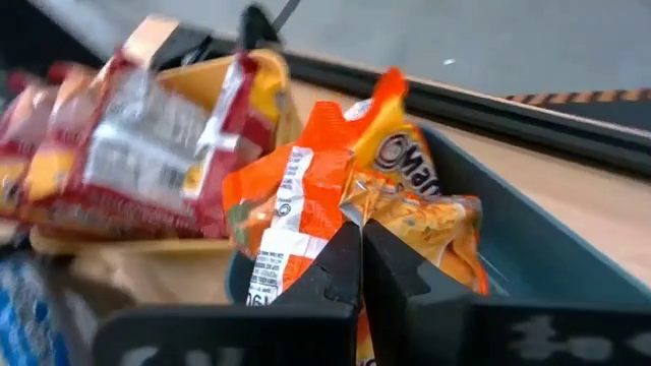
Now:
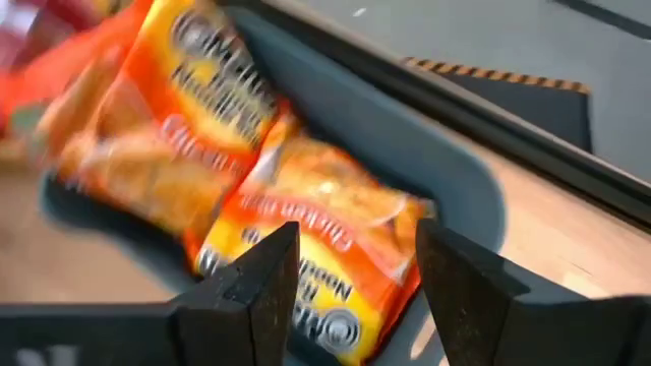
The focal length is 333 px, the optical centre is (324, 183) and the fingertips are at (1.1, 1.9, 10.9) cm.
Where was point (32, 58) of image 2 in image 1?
[239, 168]
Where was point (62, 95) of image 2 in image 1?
[268, 196]
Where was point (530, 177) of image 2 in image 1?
out of view
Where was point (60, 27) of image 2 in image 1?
[253, 148]
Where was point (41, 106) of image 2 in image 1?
[245, 204]
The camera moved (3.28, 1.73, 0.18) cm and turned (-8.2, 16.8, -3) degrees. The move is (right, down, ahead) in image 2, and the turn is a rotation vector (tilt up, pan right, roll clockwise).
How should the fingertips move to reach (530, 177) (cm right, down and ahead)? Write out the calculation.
In image 1: out of view, so can't triangulate
Depth ≈ 24.3 cm
Right of the camera ≈ 15.2 cm
Down from the camera ≈ -0.4 cm
From the fingertips = (right, down, depth) - fingertips = (15.2, -0.4, 24.3) - (1.1, 1.9, 10.9) = (14.1, -2.3, 13.4) cm
Would closing now pinch that exact spot? no
